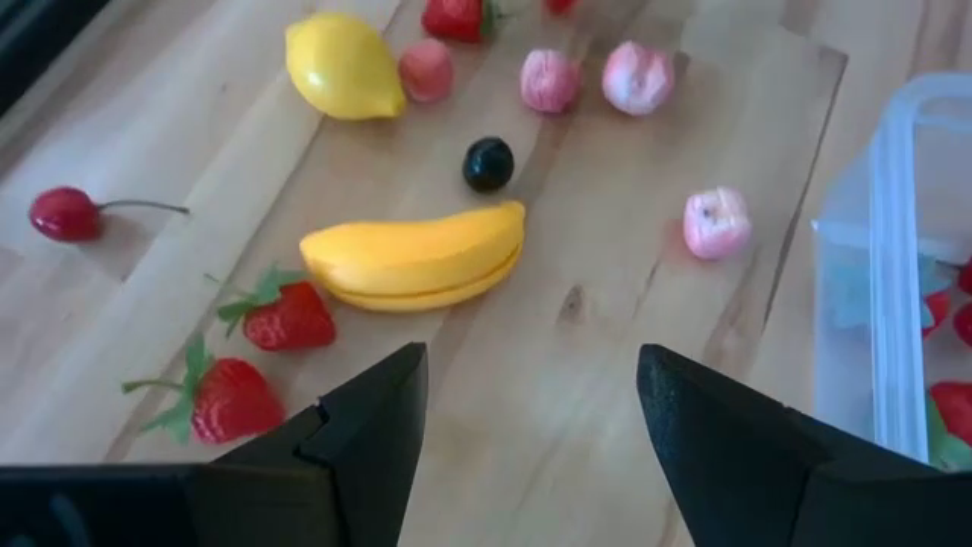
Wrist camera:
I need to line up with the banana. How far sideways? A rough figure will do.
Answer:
Left: 4 cm.
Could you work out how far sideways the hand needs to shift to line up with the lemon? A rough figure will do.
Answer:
Left: 7 cm.
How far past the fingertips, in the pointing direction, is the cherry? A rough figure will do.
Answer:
10 cm.
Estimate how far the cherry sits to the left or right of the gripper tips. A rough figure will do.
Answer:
Left: 19 cm.
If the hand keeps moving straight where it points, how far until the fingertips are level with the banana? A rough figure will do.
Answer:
9 cm.
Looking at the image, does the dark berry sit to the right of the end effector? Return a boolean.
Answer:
False
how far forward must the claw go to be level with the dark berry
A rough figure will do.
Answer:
12 cm.
